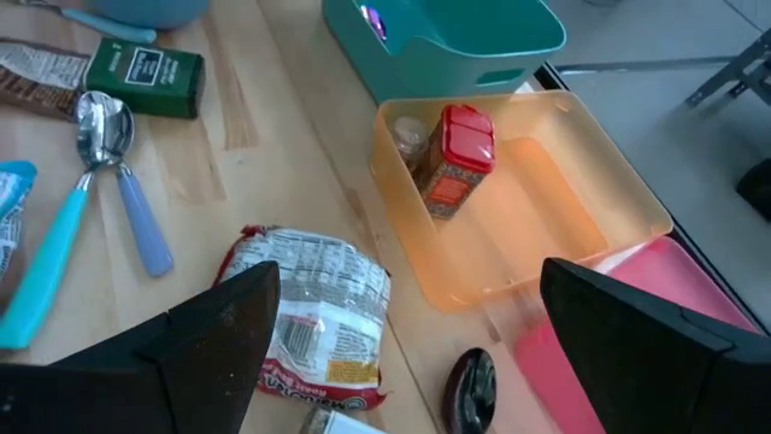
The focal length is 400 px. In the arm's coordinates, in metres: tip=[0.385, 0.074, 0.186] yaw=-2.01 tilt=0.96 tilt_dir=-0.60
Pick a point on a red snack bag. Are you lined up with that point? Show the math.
Red snack bag: at (319, 367)
Spot straight below the gripper: (341, 388)
Error right in the image ≈ -0.015 m
Error up in the image ≈ 0.011 m
Image right, in the arm's axes = (cos(yaw), sin(yaw)) = (cos(-2.01), sin(-2.01)) = (-0.425, -0.905)
Image up, in the arm's axes = (-sin(yaw), cos(yaw)) = (0.905, -0.425)
Move = error right · image right + error up · image up = -0.015 · (-0.425, -0.905) + 0.011 · (0.905, -0.425) = (0.016, 0.009) m
Target = tip + move = (0.385, 0.074) + (0.016, 0.009) = (0.401, 0.083) m
Distance to move = √(0.016² + 0.009²) = 0.018 m
Lined up (within 0.02 m)? 0.018 < 0.02, so yes
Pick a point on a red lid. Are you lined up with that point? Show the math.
Red lid: at (466, 125)
Spot straight below the gripper: (341, 388)
Error right in the image ≈ 0.086 m
Error up in the image ≈ 0.200 m
Image right, in the arm's axes = (cos(yaw), sin(yaw)) = (cos(-2.01), sin(-2.01)) = (-0.425, -0.905)
Image up, in the arm's axes = (-sin(yaw), cos(yaw)) = (0.905, -0.425)
Move = error right · image right + error up · image up = 0.086 · (-0.425, -0.905) + 0.200 · (0.905, -0.425) = (0.144, -0.163) m
Target = tip + move = (0.385, 0.074) + (0.144, -0.163) = (0.529, -0.089) m
Distance to move = √(0.144² + (-0.163)²) = 0.217 m
Lined up (within 0.02 m)? 0.217 ≥ 0.02, so no
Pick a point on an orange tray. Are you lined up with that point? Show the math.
Orange tray: at (563, 204)
Spot straight below the gripper: (341, 388)
Error right in the image ≈ 0.242 m
Error up in the image ≈ 0.207 m
Image right, in the arm's axes = (cos(yaw), sin(yaw)) = (cos(-2.01), sin(-2.01)) = (-0.425, -0.905)
Image up, in the arm's axes = (-sin(yaw), cos(yaw)) = (0.905, -0.425)
Move = error right · image right + error up · image up = 0.242 · (-0.425, -0.905) + 0.207 · (0.905, -0.425) = (0.084, -0.307) m
Target = tip + move = (0.385, 0.074) + (0.084, -0.307) = (0.469, -0.233) m
Distance to move = √(0.084² + (-0.307)²) = 0.318 m
Lined up (within 0.02 m)? 0.318 ≥ 0.02, so no
